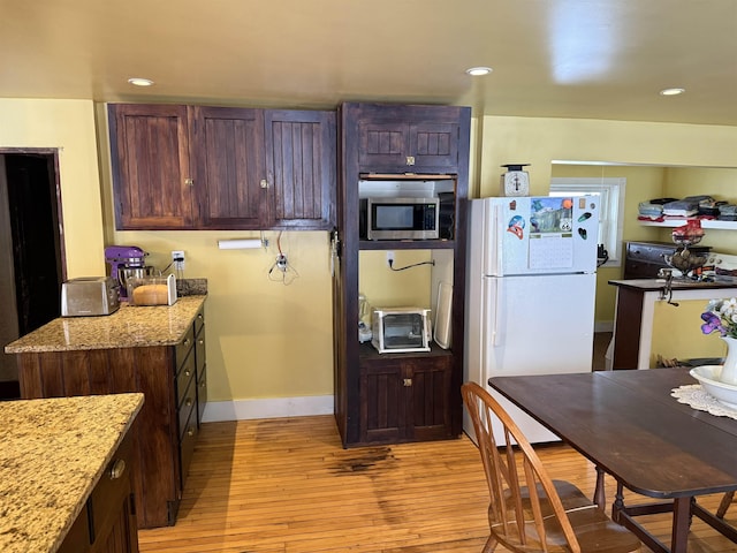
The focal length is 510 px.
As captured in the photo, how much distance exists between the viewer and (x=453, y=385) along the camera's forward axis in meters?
3.43

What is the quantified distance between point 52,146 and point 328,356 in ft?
7.47

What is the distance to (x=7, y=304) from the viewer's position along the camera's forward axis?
4059mm

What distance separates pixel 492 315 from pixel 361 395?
3.24 ft

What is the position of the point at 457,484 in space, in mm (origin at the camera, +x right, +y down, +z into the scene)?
(512, 1192, 2936)

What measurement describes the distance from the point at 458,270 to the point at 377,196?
0.77 meters

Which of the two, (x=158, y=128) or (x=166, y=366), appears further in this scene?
(x=158, y=128)

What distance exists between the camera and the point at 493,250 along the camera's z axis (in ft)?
10.2

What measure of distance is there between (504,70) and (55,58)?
2.12 meters

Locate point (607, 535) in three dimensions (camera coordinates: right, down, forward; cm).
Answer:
(80, 87, 172)

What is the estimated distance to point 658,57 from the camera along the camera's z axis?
232 centimetres

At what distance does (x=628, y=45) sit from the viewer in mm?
2162

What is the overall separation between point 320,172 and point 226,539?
215 cm

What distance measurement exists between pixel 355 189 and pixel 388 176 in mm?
258

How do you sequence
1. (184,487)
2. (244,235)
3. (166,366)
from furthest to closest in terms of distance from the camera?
(244,235) → (184,487) → (166,366)

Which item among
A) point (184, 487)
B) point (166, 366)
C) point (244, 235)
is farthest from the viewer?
point (244, 235)

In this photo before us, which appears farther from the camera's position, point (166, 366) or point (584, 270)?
point (584, 270)

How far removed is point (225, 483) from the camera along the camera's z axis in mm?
2945

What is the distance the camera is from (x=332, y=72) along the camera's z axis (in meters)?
2.56

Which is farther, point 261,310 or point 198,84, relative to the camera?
point 261,310

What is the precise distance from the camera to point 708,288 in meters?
3.82

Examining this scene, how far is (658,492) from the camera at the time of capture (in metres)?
1.38

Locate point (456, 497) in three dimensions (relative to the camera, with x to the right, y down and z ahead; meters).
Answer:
(0.48, 1.21, 2.81)
